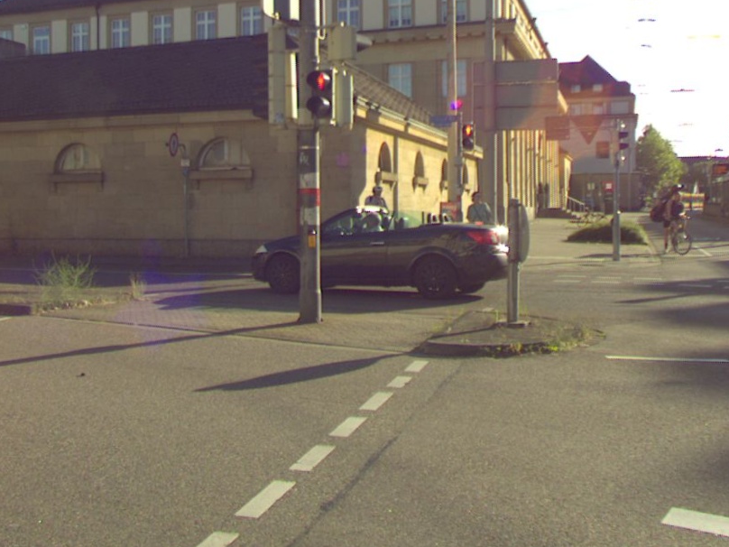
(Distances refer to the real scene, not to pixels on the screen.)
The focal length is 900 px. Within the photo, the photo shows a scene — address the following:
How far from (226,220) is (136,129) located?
3.37 m

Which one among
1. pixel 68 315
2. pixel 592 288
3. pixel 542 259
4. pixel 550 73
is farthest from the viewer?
pixel 550 73

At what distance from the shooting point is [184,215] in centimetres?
2221

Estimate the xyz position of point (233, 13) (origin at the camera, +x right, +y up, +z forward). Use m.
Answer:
(-7.44, 14.38, 49.66)

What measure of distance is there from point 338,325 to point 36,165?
16394 mm

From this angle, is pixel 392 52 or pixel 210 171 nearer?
pixel 210 171

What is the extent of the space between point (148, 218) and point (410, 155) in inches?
339

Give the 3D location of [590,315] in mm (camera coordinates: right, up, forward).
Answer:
(2527, -437, 10723)

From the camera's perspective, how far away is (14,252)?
23702 millimetres

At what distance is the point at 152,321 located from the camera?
1012 centimetres

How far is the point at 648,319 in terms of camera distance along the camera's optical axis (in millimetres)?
10539

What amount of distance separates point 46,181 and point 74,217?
1.27 m

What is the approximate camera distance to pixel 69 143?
23078mm

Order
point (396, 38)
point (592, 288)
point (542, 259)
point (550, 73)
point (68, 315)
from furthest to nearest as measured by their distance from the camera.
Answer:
point (396, 38) → point (550, 73) → point (592, 288) → point (542, 259) → point (68, 315)

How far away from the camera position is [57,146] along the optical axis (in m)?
23.2

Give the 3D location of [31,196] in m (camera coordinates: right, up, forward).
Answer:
(-9.07, 2.00, 23.53)

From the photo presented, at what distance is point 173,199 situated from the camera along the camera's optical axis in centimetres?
2235

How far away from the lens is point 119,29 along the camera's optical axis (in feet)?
170

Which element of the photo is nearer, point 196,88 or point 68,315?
point 68,315

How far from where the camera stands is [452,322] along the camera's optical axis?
31.7 ft

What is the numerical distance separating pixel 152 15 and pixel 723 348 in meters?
48.0

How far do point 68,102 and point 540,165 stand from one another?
158 ft
